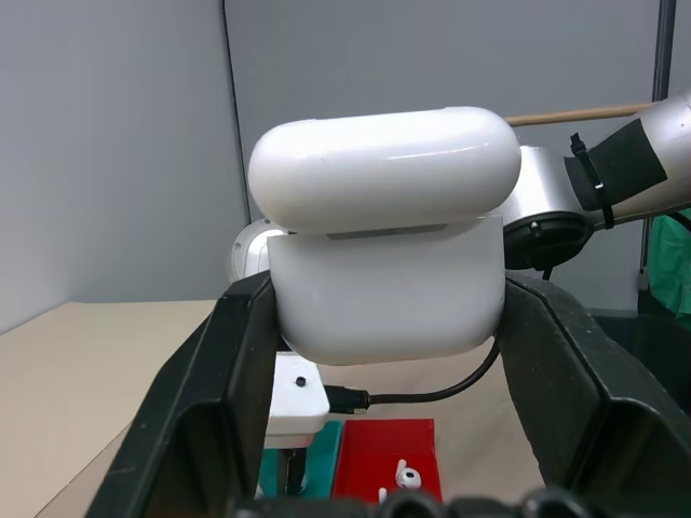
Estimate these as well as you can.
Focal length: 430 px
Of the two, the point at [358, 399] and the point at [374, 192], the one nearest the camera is the point at [374, 192].
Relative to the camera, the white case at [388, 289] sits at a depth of 0.088 m.
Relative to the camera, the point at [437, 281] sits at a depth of 0.087 m.
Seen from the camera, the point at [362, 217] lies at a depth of 0.078 m.
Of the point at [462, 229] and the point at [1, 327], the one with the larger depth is the point at [1, 327].
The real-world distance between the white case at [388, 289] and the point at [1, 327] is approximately 0.829 m.
